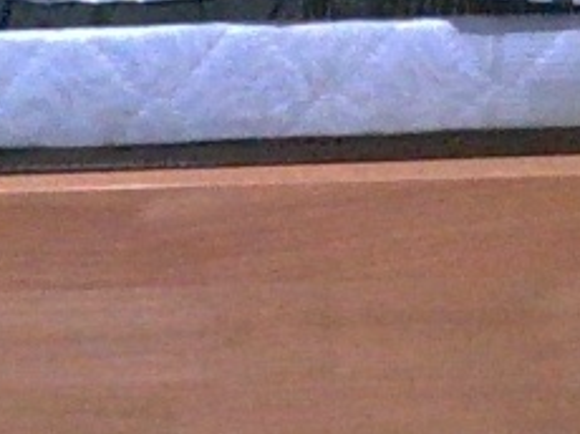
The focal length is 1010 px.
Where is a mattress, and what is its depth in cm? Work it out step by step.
Location: (200, 82)
Endpoints: (280, 23), (284, 139)
Apparent size = √((284 - 280)² + (139 - 23)²) = 116 px
Physical size ≈ 5.6 cm
Distance = focal length · physical size / apparent size = 1010 · 5.6 / 116 = 48.8 cm
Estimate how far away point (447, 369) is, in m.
0.525
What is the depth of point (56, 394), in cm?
51.0
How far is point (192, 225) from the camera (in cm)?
47.0
